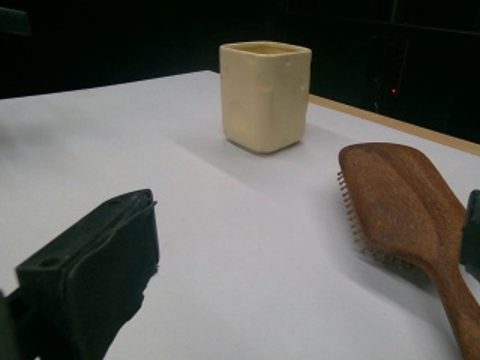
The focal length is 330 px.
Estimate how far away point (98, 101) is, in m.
0.511
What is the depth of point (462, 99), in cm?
155.2
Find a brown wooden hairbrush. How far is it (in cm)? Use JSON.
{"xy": [410, 210], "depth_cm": 21.9}
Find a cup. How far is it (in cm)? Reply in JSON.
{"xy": [266, 71], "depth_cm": 32.2}
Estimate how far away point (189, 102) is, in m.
0.528
